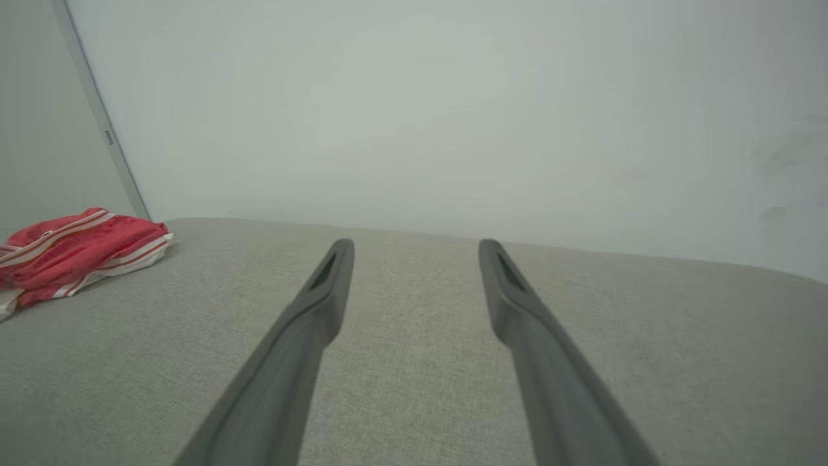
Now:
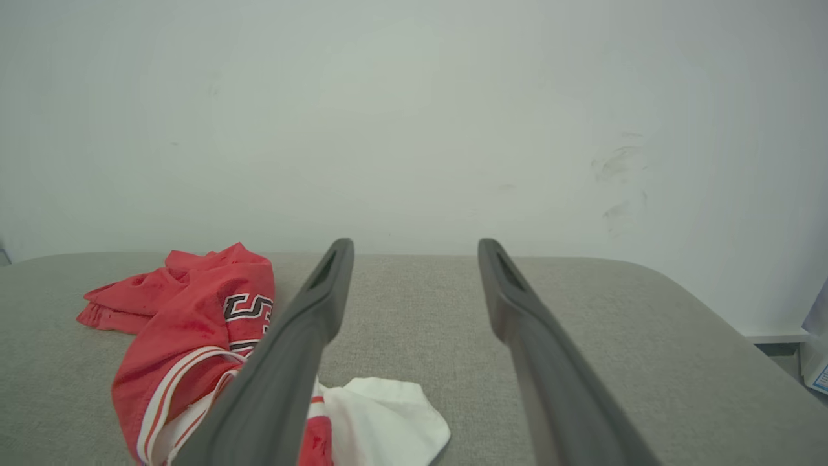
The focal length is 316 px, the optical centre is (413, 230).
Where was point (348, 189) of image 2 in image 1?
[456, 170]
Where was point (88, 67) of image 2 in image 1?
[223, 49]
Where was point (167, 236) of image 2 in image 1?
[282, 208]
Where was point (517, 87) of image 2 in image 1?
[669, 55]
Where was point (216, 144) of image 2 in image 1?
[331, 121]
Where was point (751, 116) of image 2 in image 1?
out of view
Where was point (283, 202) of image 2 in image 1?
[389, 180]
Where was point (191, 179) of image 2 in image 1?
[306, 155]
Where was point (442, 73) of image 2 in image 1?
[577, 41]
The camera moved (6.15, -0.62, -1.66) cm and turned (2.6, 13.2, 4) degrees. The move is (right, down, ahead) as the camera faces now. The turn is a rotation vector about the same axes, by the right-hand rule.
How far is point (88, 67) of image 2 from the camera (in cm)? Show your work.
Same point in image 1: (223, 49)
Lens distortion: too large to triangulate
Estimated depth ≈ 56.4 cm
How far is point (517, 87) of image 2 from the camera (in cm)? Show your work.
Same point in image 1: (669, 55)
Lens distortion: too large to triangulate
Estimated depth ≈ 53.2 cm
